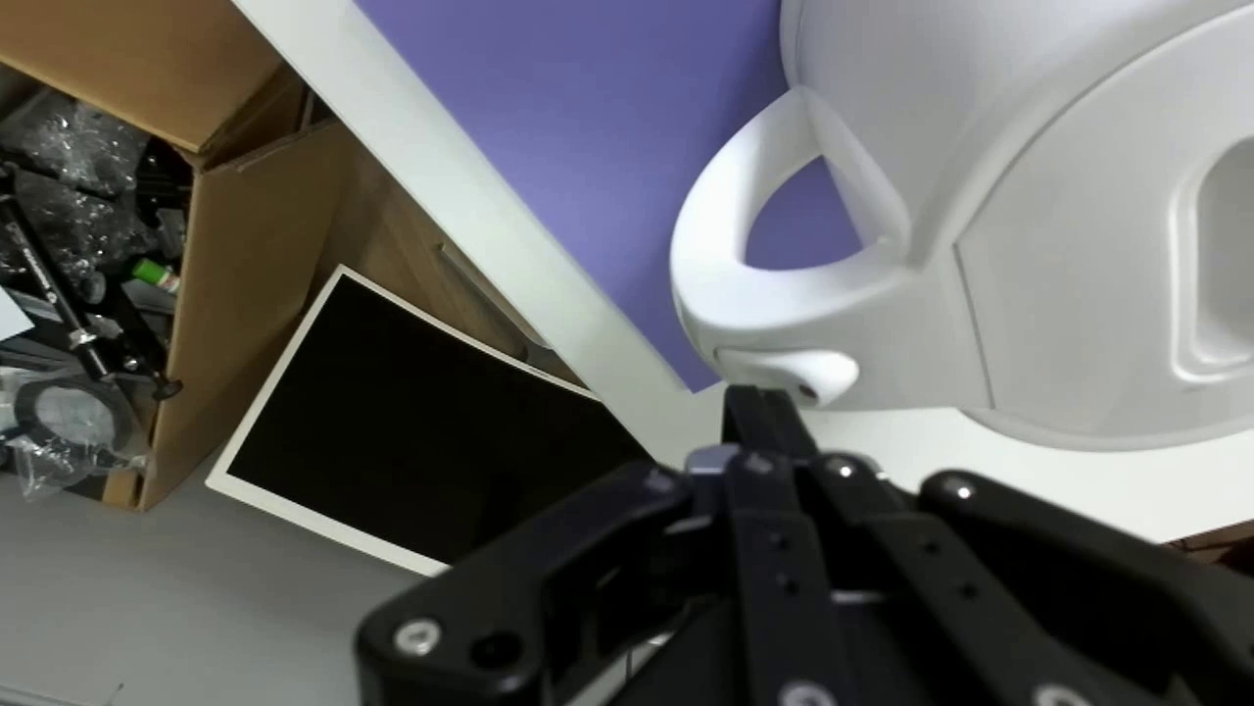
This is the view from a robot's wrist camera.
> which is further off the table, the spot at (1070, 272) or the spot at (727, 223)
The spot at (1070, 272)
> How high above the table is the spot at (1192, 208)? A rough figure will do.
7 in
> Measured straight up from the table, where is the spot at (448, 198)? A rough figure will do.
0 in
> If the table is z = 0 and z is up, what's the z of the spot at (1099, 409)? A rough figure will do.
7 in
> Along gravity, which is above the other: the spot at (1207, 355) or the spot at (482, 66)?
The spot at (1207, 355)
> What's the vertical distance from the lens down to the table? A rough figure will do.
12 in
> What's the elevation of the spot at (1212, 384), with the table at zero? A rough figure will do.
7 in
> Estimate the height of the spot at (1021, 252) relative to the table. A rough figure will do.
7 in
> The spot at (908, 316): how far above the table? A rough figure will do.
7 in
